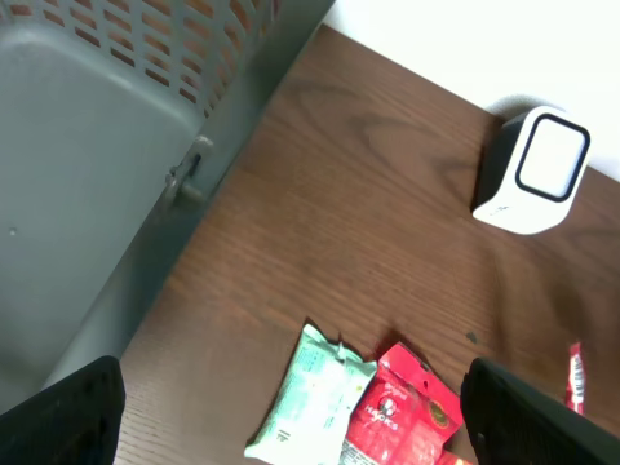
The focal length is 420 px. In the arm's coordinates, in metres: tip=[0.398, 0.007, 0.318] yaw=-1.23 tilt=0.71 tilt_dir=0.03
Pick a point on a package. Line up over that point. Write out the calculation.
Package: pixel (300, 439)
Where the gripper would land: (202, 336)
Error right in the image ~ 0.091 m
Error up in the image ~ -0.092 m
Image right, in the arm's axes = (cos(yaw), sin(yaw)) = (cos(-1.23), sin(-1.23)) = (0.334, -0.942)
Image up, in the arm's axes = (-sin(yaw), cos(yaw)) = (0.942, 0.334)
Move = error right * image right + error up * image up = 0.091 * (0.334, -0.942) + (-0.092) * (0.942, 0.334) = (-0.056, -0.116) m
Target = tip + move = (0.398, 0.007) + (-0.056, -0.116) = (0.342, -0.109) m
Distance to move = sqrt((-0.056)**2 + (-0.116)**2) = 0.129 m
Lined up already (within 0.02 m)? 0.129 >= 0.02, so no
